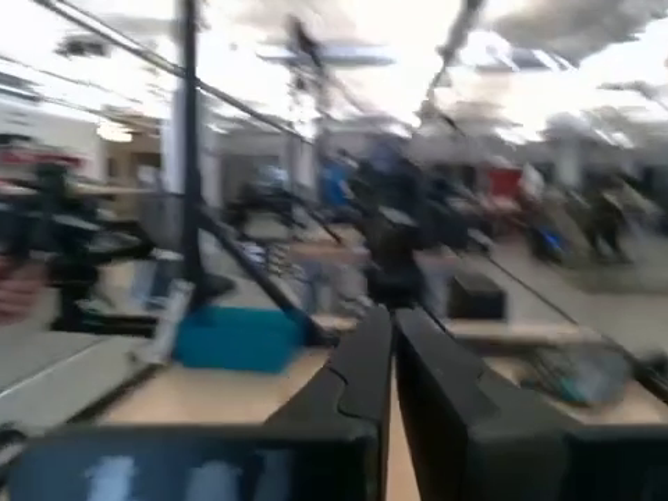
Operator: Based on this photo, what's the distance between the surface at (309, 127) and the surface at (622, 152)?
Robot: ~325.1 cm
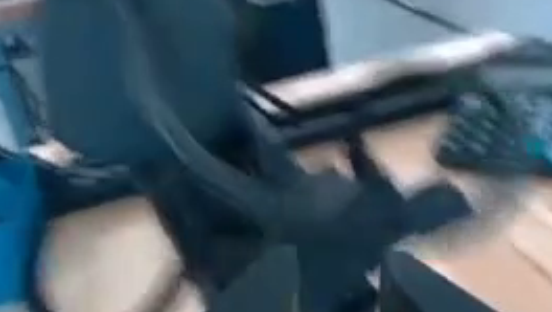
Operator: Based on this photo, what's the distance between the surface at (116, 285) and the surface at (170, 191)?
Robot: ~26.8 cm
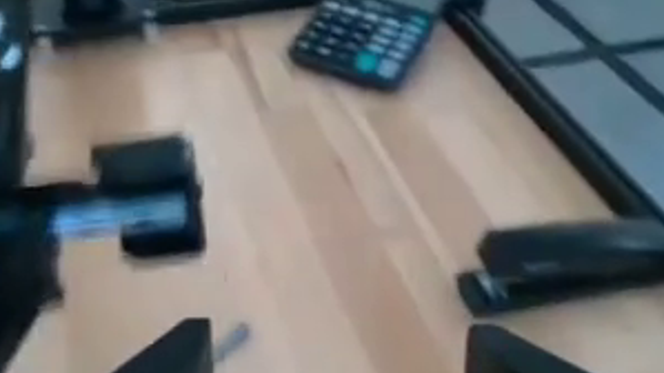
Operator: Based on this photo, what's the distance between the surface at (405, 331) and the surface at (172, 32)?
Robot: ~42.2 cm
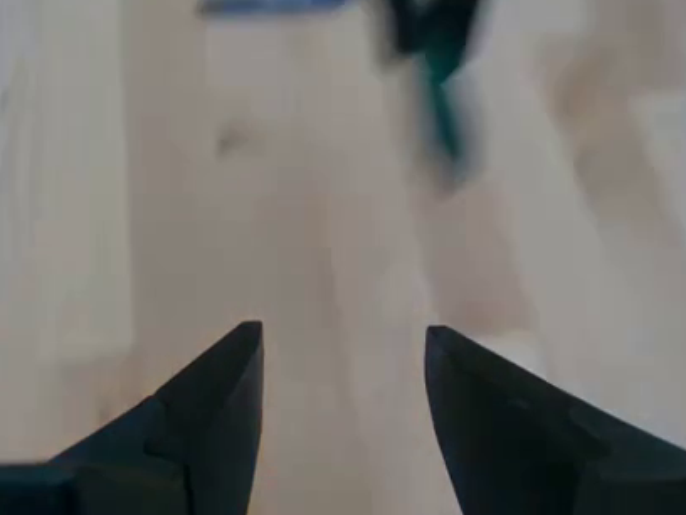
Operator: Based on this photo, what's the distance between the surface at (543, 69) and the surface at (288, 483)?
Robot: ~26.2 cm
